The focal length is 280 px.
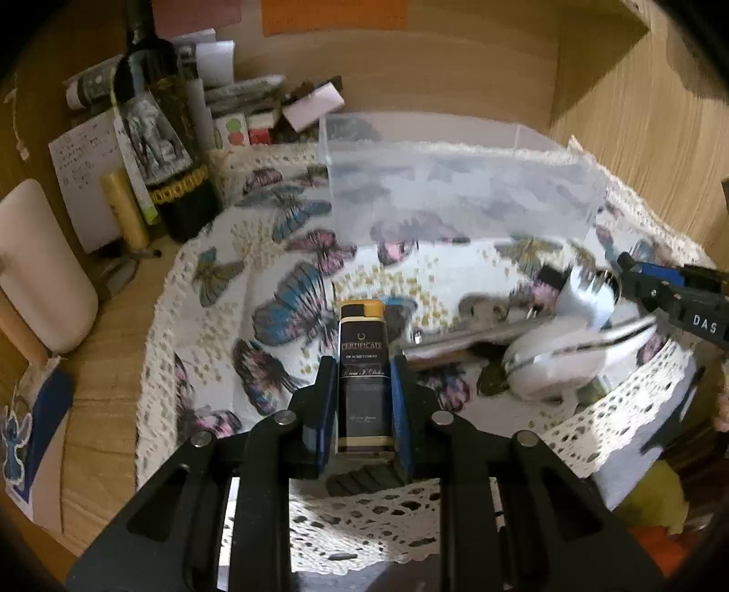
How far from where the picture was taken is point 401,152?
155 mm

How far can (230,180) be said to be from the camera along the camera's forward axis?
0.909 ft

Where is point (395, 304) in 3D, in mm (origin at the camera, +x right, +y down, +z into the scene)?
(19, 6, 170)

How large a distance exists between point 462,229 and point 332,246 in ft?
0.336

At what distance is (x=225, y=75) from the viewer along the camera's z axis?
0.664 ft

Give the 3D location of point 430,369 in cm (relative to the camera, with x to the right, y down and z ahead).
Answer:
(3.4, 3.9, 13.9)

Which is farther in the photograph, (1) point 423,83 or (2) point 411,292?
(1) point 423,83

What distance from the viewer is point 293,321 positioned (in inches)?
6.35

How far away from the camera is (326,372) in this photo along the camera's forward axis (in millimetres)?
99

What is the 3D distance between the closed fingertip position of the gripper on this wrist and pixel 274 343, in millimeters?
54

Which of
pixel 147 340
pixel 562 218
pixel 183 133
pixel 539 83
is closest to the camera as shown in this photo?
pixel 147 340

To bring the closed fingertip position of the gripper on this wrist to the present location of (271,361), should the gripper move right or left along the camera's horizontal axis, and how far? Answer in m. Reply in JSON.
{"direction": "left", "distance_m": 0.049}

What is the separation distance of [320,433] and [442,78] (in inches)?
19.06

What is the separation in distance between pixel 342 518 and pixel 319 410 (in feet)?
0.182

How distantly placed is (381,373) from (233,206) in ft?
0.754

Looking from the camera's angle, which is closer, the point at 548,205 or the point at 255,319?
the point at 255,319

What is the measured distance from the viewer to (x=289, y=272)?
190 mm

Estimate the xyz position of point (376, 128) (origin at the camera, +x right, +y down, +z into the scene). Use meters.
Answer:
(0.013, -0.190, 0.281)

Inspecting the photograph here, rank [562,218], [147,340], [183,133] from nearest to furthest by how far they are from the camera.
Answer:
1. [147,340]
2. [183,133]
3. [562,218]

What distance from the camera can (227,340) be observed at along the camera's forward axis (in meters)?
0.140

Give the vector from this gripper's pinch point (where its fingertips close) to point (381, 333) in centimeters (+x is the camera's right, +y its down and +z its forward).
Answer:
(0.7, -1.8, -1.3)

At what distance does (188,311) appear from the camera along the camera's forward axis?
0.541 feet

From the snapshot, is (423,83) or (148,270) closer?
(148,270)

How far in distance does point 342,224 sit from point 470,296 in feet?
0.328

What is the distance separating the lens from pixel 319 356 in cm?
14.6

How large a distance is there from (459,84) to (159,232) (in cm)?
48.7

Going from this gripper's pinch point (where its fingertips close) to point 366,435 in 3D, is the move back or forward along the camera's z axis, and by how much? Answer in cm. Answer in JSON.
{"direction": "back", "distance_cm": 4.2}
